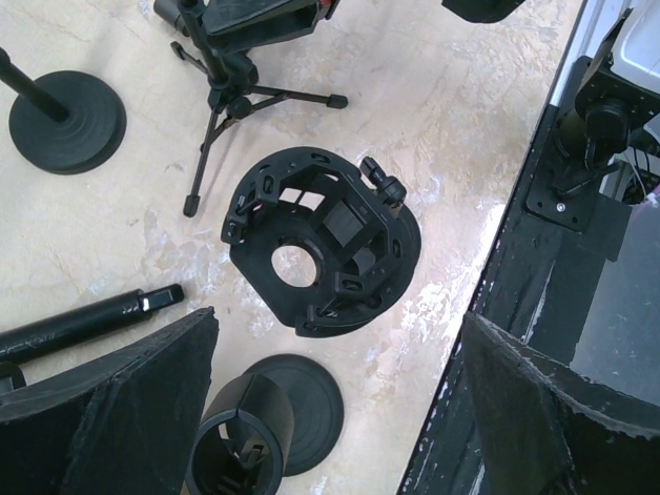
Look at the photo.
Prompt: how far to the tripod @ 228,68 from the fingertips
I need it in millimetres. Just the number.
Response: 317

Prompt: my fingertips and the thin stand @ 67,110: how far apart? I need it in millimetres. Just the number.
Response: 449

